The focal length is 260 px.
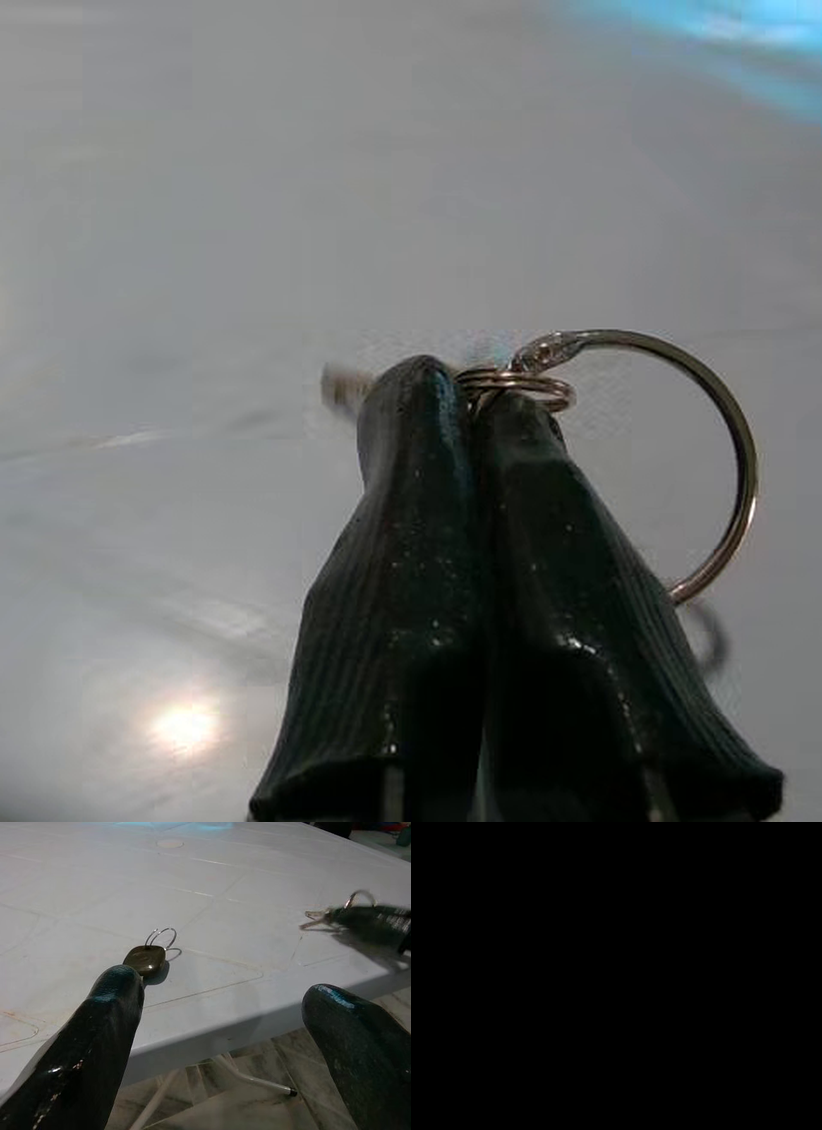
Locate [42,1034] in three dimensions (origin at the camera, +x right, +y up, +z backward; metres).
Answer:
(-0.103, -0.036, -0.163)

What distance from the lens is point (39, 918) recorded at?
0.261 meters

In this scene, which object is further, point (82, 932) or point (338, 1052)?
point (82, 932)

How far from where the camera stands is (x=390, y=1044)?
62 mm

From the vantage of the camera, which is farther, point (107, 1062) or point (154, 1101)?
point (154, 1101)

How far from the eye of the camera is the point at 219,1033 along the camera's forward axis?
0.596 feet

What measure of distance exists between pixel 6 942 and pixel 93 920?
0.076 metres

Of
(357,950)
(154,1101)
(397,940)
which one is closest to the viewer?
(397,940)

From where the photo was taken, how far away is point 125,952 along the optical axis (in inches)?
8.97

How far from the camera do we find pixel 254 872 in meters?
0.381

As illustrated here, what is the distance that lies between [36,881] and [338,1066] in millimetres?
381

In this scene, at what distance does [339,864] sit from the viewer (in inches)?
16.86

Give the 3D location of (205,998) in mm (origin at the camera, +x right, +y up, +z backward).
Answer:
(-1, -16, -195)

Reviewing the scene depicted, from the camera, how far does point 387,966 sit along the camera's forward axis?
0.237 metres

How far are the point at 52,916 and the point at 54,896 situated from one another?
0.048 metres

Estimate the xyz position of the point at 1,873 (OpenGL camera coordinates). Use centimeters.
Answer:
(-26.4, 13.4, -33.2)

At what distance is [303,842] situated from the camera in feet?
1.698

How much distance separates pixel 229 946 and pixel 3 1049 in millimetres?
183

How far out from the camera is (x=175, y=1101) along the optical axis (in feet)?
2.707

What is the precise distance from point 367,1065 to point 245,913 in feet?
0.798

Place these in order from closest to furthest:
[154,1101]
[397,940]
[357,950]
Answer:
[397,940] < [357,950] < [154,1101]

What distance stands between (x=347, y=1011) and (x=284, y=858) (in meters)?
0.423

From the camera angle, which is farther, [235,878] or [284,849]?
[284,849]
